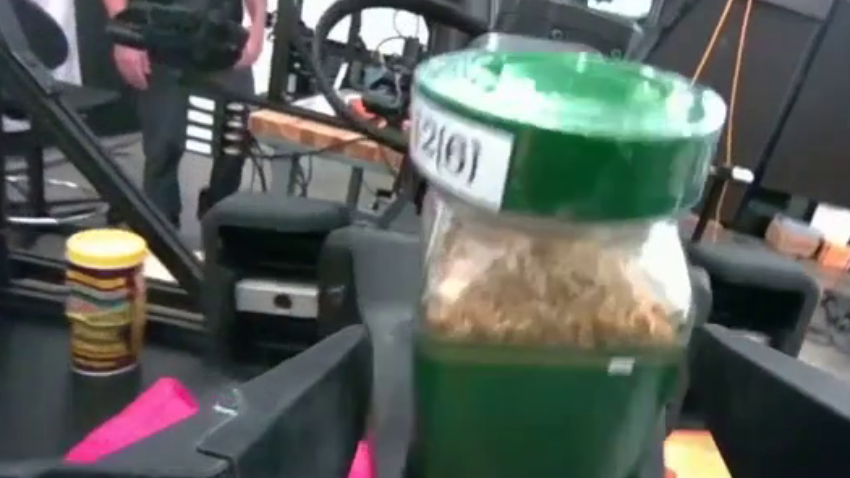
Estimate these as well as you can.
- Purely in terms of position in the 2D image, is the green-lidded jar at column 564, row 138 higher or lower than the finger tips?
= higher
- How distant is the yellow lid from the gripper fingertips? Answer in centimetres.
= 42.3
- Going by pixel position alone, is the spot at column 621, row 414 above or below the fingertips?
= below
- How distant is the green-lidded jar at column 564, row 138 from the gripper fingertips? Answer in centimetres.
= 5.4
